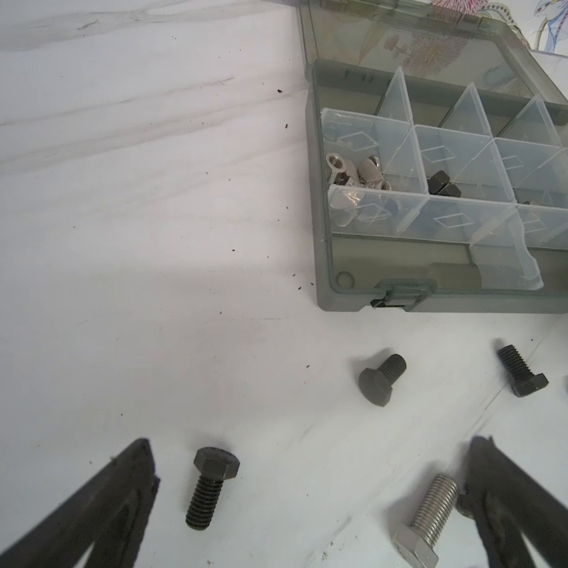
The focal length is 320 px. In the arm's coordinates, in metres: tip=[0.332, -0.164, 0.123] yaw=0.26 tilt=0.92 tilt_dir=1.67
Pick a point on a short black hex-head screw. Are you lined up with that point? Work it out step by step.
Short black hex-head screw: at (217, 464)
Spot straight below the gripper: (268, 446)
Offset right in the picture ~ -0.030 m
Offset up in the picture ~ -0.007 m
Picture right, in the arm's axes = (cos(yaw), sin(yaw)) = (cos(0.26), sin(0.26)) = (0.966, 0.257)
Picture up, in the arm's axes = (-sin(yaw), cos(yaw)) = (-0.257, 0.966)
Move = offset right * picture right + offset up * picture up = -0.030 * (0.966, 0.257) + (-0.007) * (-0.257, 0.966) = (-0.027, -0.014) m
Target = tip + move = (0.332, -0.164) + (-0.027, -0.014) = (0.305, -0.178) m
Length of the move = sqrt((-0.027)**2 + (-0.014)**2) = 0.030 m
Lined up (within 0.02 m)? 0.030 >= 0.02, so no
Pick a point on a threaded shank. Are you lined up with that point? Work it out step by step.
Threaded shank: at (437, 503)
Spot straight below the gripper: (268, 446)
Offset right in the picture ~ 0.101 m
Offset up in the picture ~ -0.030 m
Picture right, in the arm's axes = (cos(yaw), sin(yaw)) = (cos(0.26), sin(0.26)) = (0.966, 0.257)
Picture up, in the arm's axes = (-sin(yaw), cos(yaw)) = (-0.257, 0.966)
Move = offset right * picture right + offset up * picture up = 0.101 * (0.966, 0.257) + (-0.030) * (-0.257, 0.966) = (0.105, -0.003) m
Target = tip + move = (0.332, -0.164) + (0.105, -0.003) = (0.437, -0.167) m
Length of the move = sqrt(0.105**2 + (-0.003)**2) = 0.105 m
Lined up (within 0.02 m)? 0.105 >= 0.02, so no
